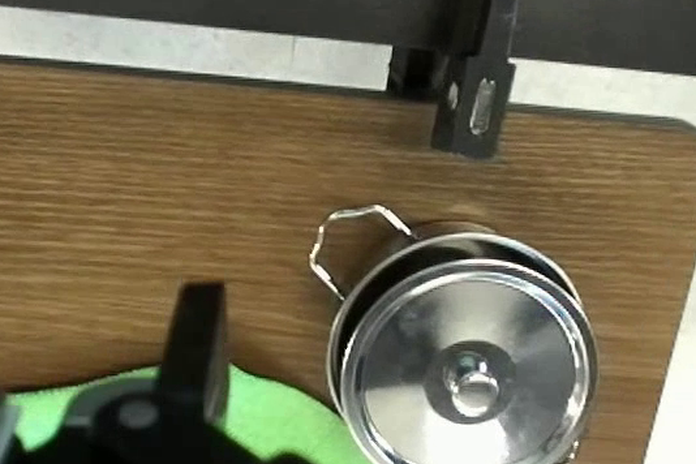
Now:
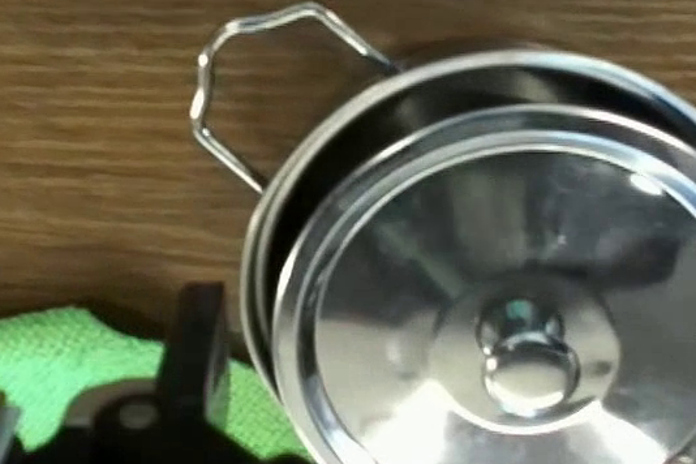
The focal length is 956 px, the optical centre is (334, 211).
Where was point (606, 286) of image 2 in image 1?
[512, 350]
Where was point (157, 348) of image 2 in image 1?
[258, 382]
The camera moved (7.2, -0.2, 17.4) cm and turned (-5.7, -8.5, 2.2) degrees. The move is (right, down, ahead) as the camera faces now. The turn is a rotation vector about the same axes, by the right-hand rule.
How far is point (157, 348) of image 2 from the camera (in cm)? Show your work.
Same point in image 1: (258, 382)
Lens distortion: small
Without the rotation = (258, 382) rotated by (5.7, 8.5, -2.2) degrees = (405, 285)
Disparity in x = 405 - 157 = 248 px
Pixels from centre = 405 - 334 = 71 px
Depth = (focal length * move right - pixels from centre * move ahead) / disparity = (956 * 7.2 - 71 * 17.4) / 248 = (6883.2 - 1235.4) / 248 = 5647.8 / 248 = 22.8 cm
